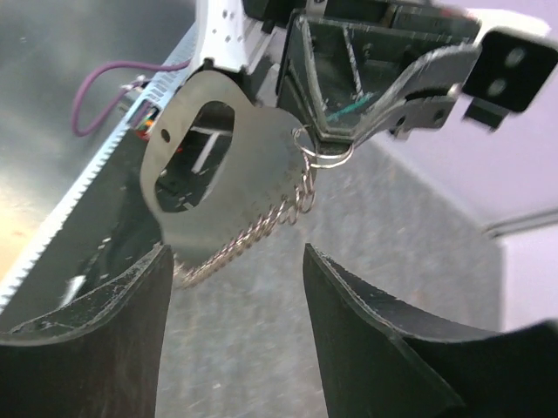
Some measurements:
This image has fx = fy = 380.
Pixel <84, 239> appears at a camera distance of 42.9 centimeters.
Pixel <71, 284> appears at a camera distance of 40.8 centimeters.
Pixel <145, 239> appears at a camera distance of 47.3 centimeters.
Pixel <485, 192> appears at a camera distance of 90.0 centimeters.
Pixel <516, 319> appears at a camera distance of 84.6 centimeters.
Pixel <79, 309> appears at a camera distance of 8.1 centimeters.
